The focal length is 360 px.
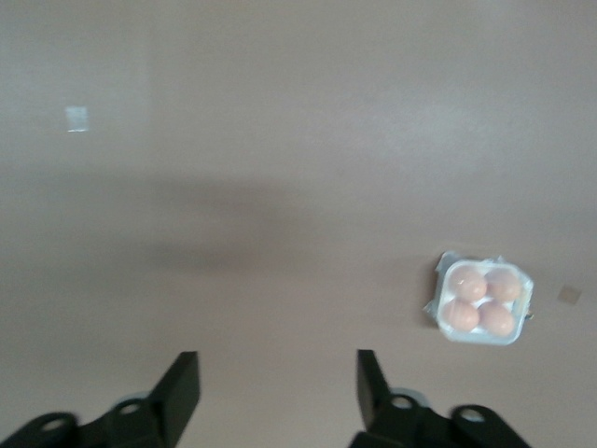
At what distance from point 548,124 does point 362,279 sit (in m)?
0.307

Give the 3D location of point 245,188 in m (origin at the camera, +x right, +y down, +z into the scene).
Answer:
(-0.071, -0.051, 0.463)

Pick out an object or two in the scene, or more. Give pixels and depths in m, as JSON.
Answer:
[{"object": "box", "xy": [471, 338], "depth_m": 0.464}]

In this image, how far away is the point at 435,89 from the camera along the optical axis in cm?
44.1

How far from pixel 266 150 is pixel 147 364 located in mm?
346

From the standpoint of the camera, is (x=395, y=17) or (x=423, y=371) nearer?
(x=395, y=17)

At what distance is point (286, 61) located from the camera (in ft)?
1.417

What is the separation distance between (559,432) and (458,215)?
0.385m

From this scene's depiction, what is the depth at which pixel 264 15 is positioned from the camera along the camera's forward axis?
42.1cm

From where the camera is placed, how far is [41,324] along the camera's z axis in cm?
49.8

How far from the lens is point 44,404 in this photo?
0.525 meters

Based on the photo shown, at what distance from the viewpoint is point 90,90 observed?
435mm

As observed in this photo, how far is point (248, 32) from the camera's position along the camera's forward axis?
42.5 cm

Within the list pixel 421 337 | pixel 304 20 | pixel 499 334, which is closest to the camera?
pixel 304 20

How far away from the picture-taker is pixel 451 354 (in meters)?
0.518

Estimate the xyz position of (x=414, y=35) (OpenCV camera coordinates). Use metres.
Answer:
(0.135, -0.229, 0.428)

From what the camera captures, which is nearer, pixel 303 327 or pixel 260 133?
pixel 260 133

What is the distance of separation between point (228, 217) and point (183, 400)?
34.7 cm
